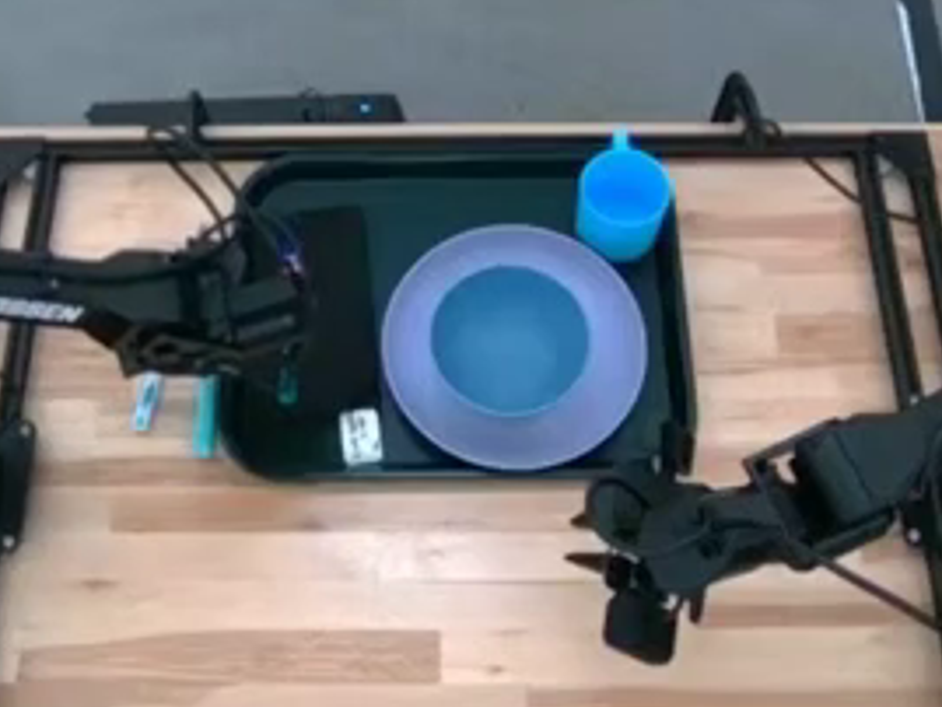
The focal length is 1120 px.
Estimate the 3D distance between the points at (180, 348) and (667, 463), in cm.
38.3
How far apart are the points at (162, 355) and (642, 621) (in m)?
0.400
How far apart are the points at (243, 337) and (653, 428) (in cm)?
32.8
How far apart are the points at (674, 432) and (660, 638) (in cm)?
15.8
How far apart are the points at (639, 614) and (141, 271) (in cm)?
43.6
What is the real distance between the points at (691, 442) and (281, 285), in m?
0.347
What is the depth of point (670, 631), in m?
0.821
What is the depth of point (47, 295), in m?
0.752
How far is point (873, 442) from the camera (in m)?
0.716
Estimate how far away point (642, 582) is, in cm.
83.6
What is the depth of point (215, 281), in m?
0.875
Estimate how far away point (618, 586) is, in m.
0.839
